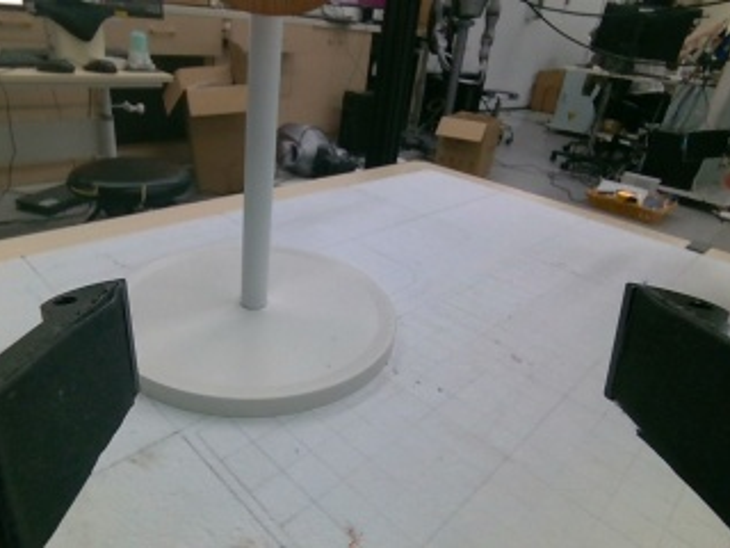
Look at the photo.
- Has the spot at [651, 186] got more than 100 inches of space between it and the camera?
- Yep.
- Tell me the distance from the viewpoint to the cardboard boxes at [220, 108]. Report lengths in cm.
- The camera is 221 centimetres from the cardboard boxes at [220, 108].
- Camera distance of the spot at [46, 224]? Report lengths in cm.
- Around 194 centimetres.
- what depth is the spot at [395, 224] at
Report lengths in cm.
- 57 centimetres from the camera.
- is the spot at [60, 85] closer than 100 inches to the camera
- Yep.
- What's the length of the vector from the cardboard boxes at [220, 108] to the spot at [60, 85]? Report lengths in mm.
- I get 914 millimetres.
